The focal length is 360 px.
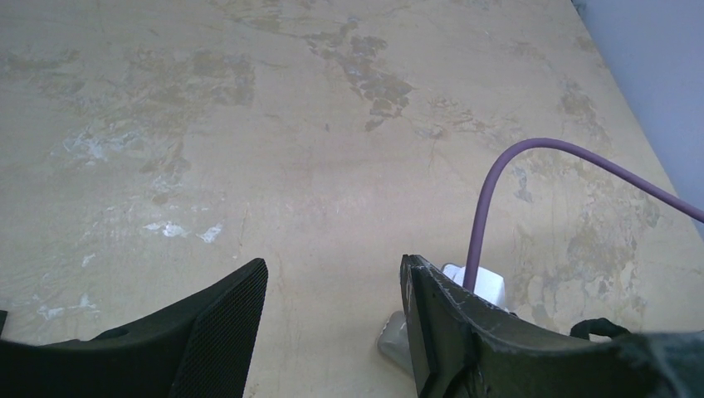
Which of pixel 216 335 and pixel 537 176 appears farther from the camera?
pixel 537 176

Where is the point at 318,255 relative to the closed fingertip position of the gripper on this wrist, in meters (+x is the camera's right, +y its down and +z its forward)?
(-0.035, 0.035, 0.243)

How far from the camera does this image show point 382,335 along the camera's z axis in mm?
369

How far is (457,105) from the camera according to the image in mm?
546

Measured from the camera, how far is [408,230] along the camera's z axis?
1.436 feet

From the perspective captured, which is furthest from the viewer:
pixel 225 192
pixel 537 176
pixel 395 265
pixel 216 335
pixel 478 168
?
pixel 537 176

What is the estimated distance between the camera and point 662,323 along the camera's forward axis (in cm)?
51.3

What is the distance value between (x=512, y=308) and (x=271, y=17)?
506 mm

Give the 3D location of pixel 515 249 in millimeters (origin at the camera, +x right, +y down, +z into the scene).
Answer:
(212, 64, 477)

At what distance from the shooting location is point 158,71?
415mm

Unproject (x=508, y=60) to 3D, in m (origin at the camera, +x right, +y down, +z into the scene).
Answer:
(0.268, -0.251, 0.628)

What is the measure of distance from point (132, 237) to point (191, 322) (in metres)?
0.32

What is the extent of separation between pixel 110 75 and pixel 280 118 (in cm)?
19.0

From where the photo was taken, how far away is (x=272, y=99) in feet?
1.47

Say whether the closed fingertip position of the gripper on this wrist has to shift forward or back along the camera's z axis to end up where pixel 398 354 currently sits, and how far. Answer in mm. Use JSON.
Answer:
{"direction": "forward", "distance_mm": 207}

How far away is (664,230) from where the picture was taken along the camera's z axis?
591mm

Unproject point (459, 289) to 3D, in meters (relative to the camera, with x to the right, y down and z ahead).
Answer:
(0.030, 0.026, 0.104)

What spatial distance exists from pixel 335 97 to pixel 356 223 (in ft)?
0.59

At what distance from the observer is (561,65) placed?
67.4 centimetres

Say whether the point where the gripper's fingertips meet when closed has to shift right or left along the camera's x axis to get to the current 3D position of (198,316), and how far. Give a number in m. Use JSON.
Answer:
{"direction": "left", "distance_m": 0.030}

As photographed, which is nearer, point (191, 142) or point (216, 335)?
point (216, 335)

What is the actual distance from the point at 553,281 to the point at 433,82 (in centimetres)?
33.5

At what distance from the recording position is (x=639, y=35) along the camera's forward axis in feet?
2.33

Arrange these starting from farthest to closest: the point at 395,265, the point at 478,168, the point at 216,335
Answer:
the point at 478,168 > the point at 395,265 > the point at 216,335

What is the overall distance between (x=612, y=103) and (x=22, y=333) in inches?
35.88

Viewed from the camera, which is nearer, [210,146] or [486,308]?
[486,308]

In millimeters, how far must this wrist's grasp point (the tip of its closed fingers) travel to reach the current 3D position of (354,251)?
260
